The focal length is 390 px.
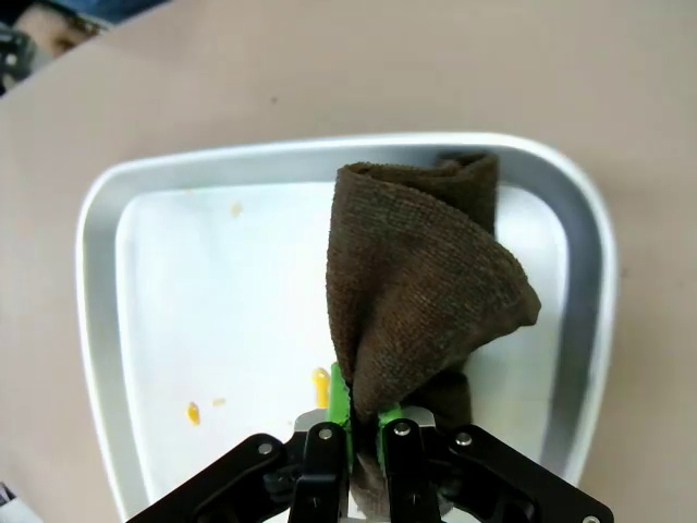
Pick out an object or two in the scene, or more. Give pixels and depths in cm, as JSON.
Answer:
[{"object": "brown cloth", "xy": [419, 284], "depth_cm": 10.8}]

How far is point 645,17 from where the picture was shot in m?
0.14

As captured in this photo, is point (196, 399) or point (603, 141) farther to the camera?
point (196, 399)

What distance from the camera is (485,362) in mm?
176

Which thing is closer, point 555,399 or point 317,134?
point 555,399

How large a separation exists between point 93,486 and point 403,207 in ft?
1.32

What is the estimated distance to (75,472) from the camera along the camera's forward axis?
0.30 metres

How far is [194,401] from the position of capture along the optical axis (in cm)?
22.9

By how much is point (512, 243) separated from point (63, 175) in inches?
12.96

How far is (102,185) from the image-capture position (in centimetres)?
20.9

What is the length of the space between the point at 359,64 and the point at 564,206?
4.76 inches

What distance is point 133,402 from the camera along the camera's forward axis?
0.25m

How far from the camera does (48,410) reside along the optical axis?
0.998 ft

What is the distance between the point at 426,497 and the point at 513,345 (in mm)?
115

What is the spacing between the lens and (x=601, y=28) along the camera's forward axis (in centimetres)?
14.5

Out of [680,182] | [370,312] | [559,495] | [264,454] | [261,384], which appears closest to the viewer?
[559,495]

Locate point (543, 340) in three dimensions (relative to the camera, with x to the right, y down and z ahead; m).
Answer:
(0.090, 0.033, 0.167)

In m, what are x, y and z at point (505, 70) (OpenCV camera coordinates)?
(0.075, -0.095, 0.164)
